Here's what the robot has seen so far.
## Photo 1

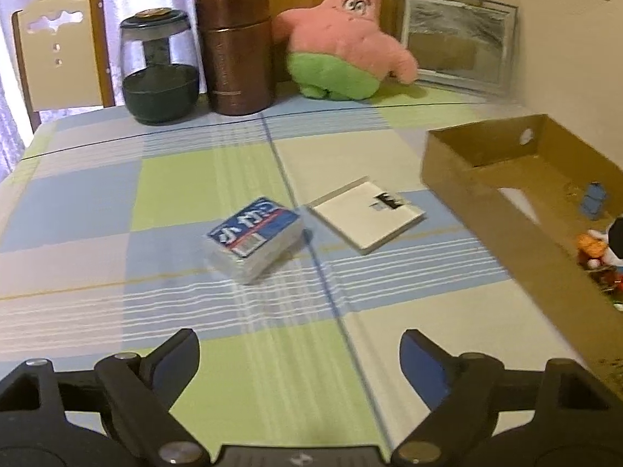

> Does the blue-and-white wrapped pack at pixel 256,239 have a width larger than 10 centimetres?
nope
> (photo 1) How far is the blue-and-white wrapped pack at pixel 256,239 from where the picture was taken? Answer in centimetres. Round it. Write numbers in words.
thirty-five centimetres
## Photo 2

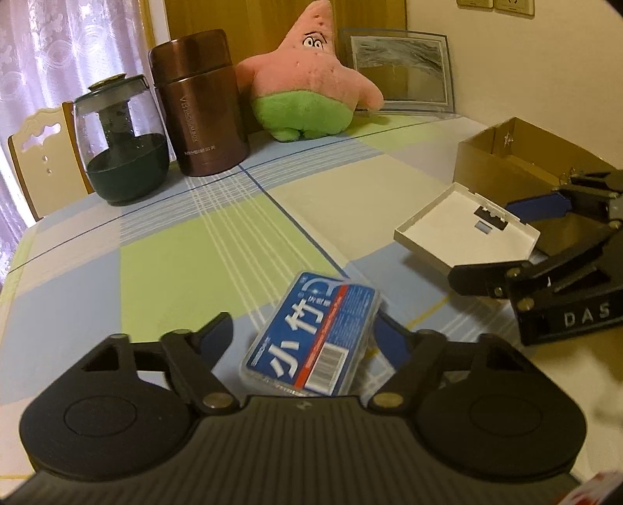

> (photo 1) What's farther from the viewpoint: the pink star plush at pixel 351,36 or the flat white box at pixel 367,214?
the pink star plush
